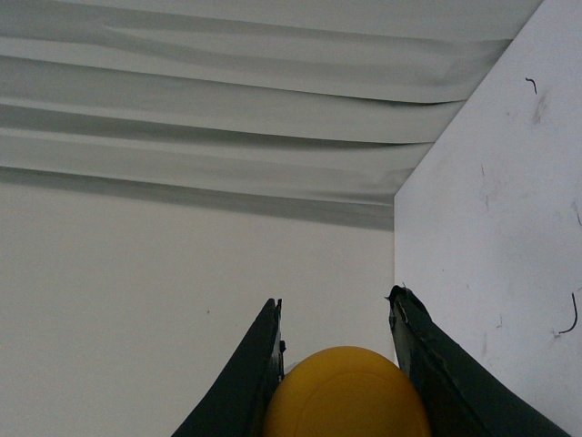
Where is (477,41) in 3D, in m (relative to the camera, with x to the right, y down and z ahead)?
(0.237, -0.231, 0.457)

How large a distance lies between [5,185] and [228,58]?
2.404ft

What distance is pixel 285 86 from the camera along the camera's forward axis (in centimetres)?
52.2

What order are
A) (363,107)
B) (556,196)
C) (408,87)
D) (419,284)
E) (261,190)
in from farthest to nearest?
(261,190)
(419,284)
(363,107)
(408,87)
(556,196)

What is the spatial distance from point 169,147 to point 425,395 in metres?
0.689

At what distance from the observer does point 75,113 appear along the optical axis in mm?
596

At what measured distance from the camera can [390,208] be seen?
2.986 feet

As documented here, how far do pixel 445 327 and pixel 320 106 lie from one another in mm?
404

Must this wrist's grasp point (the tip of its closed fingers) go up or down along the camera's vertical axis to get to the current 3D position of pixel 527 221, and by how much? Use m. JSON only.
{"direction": "up", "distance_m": 0.024}

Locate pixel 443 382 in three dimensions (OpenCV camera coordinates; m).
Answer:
(0.030, 0.032, 0.072)

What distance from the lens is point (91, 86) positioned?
0.533m

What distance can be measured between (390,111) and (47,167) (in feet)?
2.436

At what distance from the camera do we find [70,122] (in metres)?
0.625

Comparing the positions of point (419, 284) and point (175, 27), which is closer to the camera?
point (175, 27)

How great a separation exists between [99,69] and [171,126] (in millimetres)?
142

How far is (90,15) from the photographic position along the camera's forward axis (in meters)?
0.423

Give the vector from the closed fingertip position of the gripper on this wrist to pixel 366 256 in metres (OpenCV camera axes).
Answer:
(0.170, 0.058, 0.770)

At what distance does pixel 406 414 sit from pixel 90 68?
58.5cm

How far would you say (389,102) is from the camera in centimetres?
56.2

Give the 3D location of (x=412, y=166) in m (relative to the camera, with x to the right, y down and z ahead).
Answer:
(0.250, -0.117, 0.749)

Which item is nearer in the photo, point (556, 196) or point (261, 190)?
point (556, 196)

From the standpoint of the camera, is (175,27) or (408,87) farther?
(408,87)

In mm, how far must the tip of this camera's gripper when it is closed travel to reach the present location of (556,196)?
375

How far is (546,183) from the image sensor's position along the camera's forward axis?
0.380 m

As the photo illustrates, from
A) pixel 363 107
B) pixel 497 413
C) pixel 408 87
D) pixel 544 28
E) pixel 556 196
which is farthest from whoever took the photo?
pixel 363 107

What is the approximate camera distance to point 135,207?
871 mm

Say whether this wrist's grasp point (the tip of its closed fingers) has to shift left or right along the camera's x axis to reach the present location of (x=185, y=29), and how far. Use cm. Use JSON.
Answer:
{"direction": "left", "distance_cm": 13.6}
